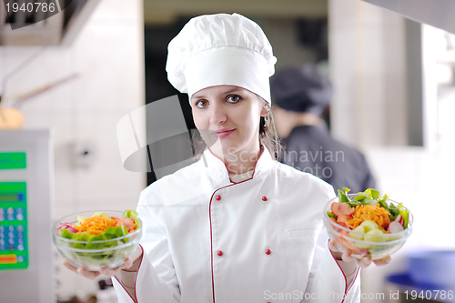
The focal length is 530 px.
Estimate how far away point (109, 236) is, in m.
1.074
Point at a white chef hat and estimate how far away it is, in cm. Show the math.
Location: (220, 55)
Edges: (167, 54), (276, 58)
Size in pixels = sqrt((276 - 167)^2 + (58 - 54)^2) = 109 px
Real size: about 27.3 cm
Distance from the camera = focal length * real size / size in pixels = 530 * 27.3 / 109 = 132.7 cm
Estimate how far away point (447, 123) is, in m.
2.631
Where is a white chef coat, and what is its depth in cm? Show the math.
Location: (237, 237)
Edges: (144, 234), (357, 272)
Size in pixels = sqrt((357 - 144)^2 + (272 - 234)^2) = 216 px
Real size: about 56.4 cm
Distance from the camera = focal length * real size / size in pixels = 530 * 56.4 / 216 = 138.4 cm
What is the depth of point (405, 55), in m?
2.511
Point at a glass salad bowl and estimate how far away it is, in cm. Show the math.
Location: (96, 244)
Edges: (54, 242), (139, 239)
Size in pixels = sqrt((139 - 54)^2 + (242 - 239)^2) = 85 px
Real size: about 17.4 cm
Distance from the camera = focal length * real size / size in pixels = 530 * 17.4 / 85 = 108.5 cm
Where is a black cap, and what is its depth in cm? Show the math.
Location: (300, 89)
Edges: (270, 85), (331, 95)
Size in pixels = sqrt((331 - 270)^2 + (95 - 85)^2) = 62 px
Real size: about 25.6 cm
Distance from the camera = focal length * real size / size in pixels = 530 * 25.6 / 62 = 218.8 cm
